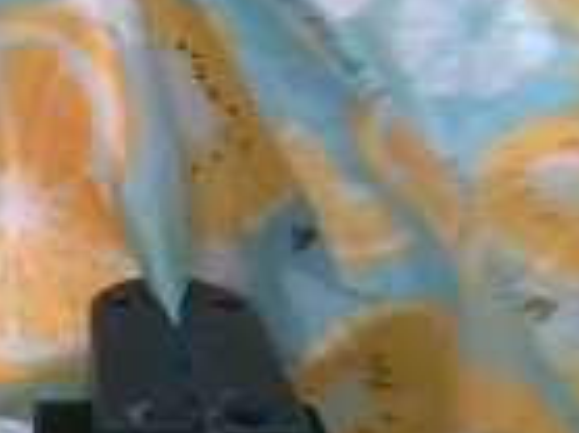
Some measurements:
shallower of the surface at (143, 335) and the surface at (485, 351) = the surface at (143, 335)
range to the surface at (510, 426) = 20.2 cm
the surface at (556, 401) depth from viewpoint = 20.7 cm
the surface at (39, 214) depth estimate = 12.0 cm
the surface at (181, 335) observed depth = 9.6 cm
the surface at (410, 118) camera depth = 24.7 cm
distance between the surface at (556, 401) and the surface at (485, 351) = 1.8 cm
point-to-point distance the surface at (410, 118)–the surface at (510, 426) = 8.4 cm
